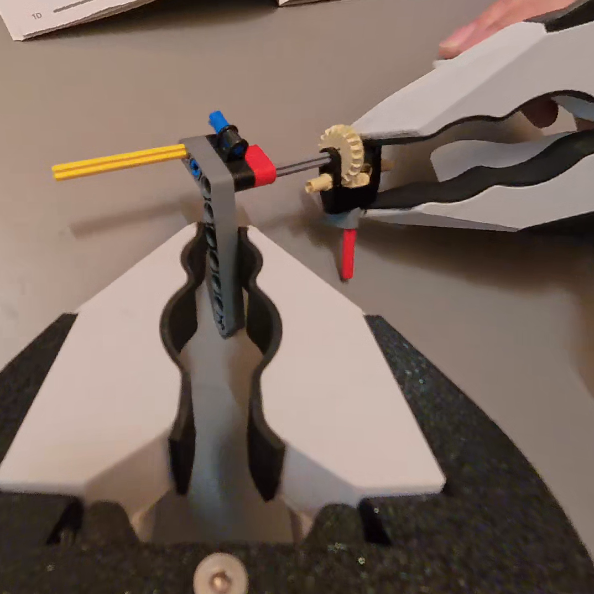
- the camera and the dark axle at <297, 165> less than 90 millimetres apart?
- no
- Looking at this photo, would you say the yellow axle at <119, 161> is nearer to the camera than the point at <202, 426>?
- yes
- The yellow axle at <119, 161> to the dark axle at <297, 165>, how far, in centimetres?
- That's roughly 5.9 centimetres.
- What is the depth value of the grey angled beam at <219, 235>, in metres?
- I'd say 0.134 metres.
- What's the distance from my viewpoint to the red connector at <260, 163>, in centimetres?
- Estimated at 13.8 centimetres.
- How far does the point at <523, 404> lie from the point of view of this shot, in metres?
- Its depth is about 0.224 metres.
